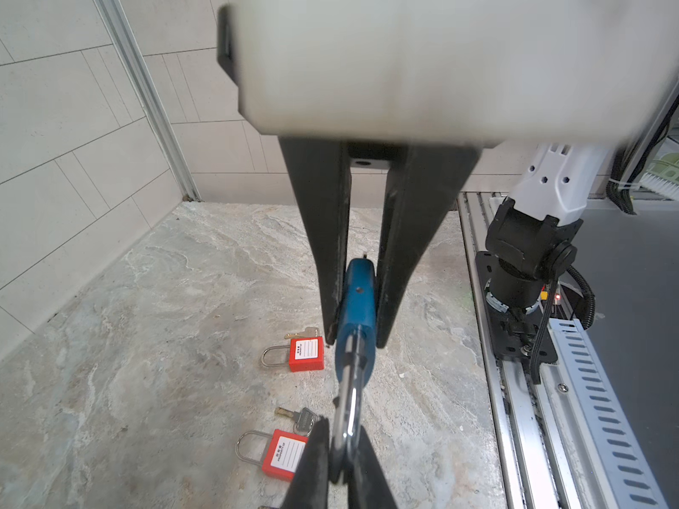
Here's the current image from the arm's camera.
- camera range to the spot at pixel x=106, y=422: 35 centimeters
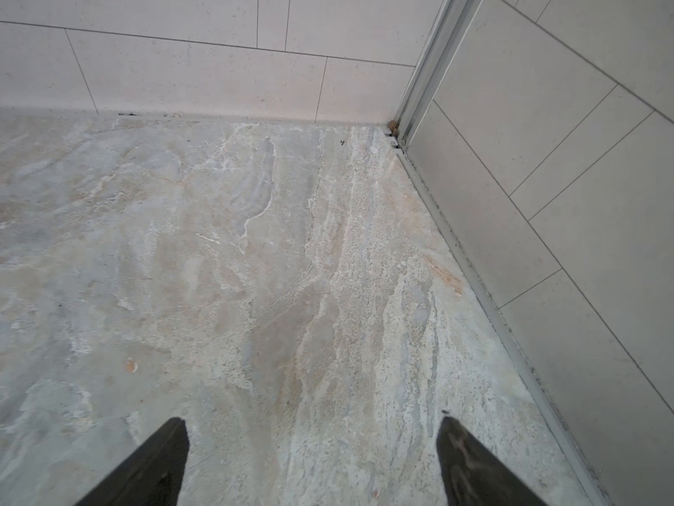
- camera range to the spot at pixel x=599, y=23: 30 centimeters
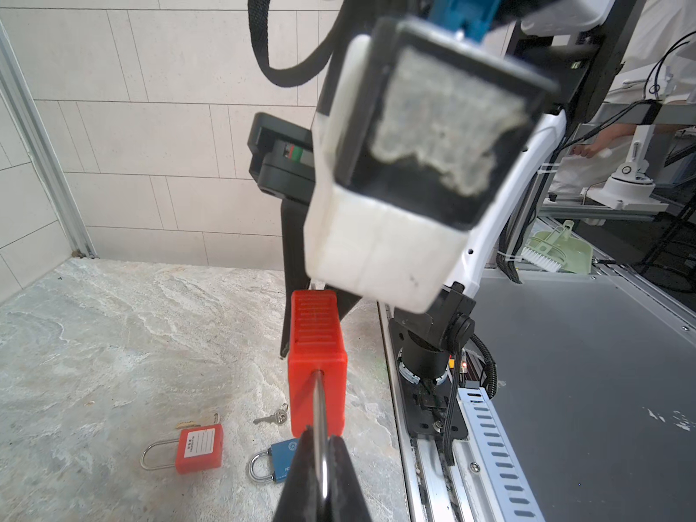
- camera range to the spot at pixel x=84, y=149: 58 centimeters
